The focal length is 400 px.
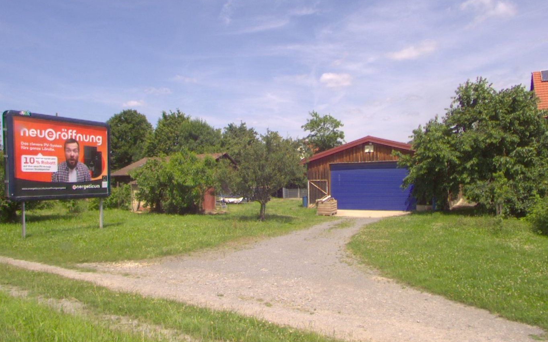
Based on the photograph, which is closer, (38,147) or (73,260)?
(73,260)

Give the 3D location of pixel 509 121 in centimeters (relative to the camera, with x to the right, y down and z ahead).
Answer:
(1093, -220, 1880)

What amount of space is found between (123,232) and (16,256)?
406 cm

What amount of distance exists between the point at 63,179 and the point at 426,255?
12200mm

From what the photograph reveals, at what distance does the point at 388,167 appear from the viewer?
2716cm

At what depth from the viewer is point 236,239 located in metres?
13.9

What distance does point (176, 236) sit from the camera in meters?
13.2

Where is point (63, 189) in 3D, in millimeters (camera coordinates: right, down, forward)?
(-7588, 634, 14022)

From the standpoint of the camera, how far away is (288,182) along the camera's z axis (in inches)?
798

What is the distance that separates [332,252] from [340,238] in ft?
10.1

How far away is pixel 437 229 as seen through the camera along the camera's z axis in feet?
49.1

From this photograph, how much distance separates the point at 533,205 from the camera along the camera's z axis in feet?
58.0

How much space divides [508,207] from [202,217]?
566 inches

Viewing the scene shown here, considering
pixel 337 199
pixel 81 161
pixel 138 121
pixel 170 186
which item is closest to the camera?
pixel 81 161

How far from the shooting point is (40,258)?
9.79 meters

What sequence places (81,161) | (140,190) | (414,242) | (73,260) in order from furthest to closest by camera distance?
1. (140,190)
2. (81,161)
3. (414,242)
4. (73,260)

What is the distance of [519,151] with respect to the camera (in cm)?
1826

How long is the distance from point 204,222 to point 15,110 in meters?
8.39

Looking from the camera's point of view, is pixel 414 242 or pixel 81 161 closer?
pixel 414 242

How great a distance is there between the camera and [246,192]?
18800mm

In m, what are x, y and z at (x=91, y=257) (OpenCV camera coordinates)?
(-4.74, 2.17, 10.07)

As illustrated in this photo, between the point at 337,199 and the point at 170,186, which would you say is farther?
the point at 337,199

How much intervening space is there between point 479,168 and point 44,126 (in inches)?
754
